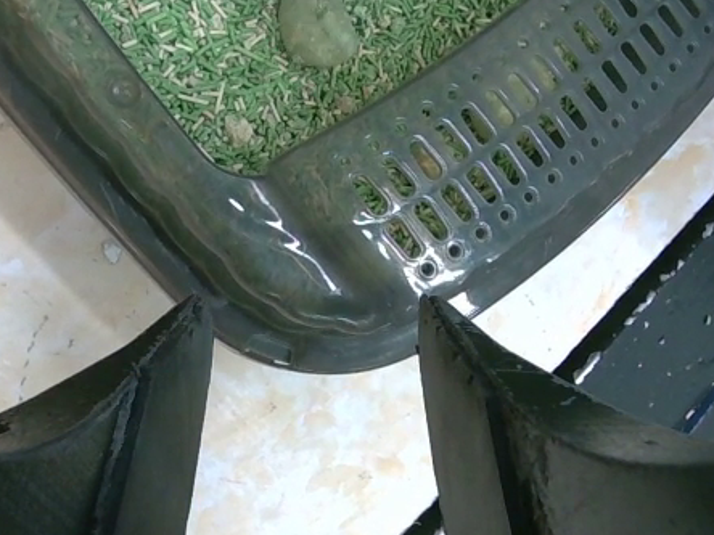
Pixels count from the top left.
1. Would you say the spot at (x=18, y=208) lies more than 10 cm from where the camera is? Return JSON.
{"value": true}
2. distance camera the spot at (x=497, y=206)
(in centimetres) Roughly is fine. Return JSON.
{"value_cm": 19}
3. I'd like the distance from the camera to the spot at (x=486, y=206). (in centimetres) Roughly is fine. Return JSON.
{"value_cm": 19}
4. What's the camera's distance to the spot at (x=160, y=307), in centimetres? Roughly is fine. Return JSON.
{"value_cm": 23}
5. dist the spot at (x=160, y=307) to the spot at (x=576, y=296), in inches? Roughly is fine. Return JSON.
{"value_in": 7}
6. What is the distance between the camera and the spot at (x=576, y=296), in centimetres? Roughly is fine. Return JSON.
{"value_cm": 29}
